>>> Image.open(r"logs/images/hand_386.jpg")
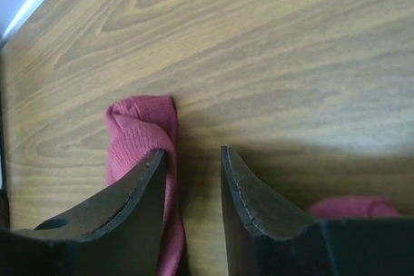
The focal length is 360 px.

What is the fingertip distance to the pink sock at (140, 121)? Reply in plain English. The pink sock at (140, 121) lies roughly 0.036 m from the fingertips.
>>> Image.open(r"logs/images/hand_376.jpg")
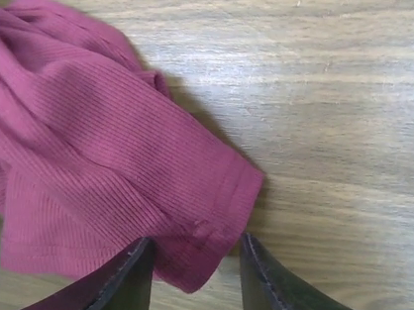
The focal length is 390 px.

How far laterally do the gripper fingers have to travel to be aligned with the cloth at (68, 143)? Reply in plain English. The lateral offset of the cloth at (68, 143) from the gripper fingertips is 0.049 m to the left.
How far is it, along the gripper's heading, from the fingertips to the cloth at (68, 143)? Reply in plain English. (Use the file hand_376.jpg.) Measured along the approach axis, the fingertips are short of the cloth at (68, 143) by 0.032 m.
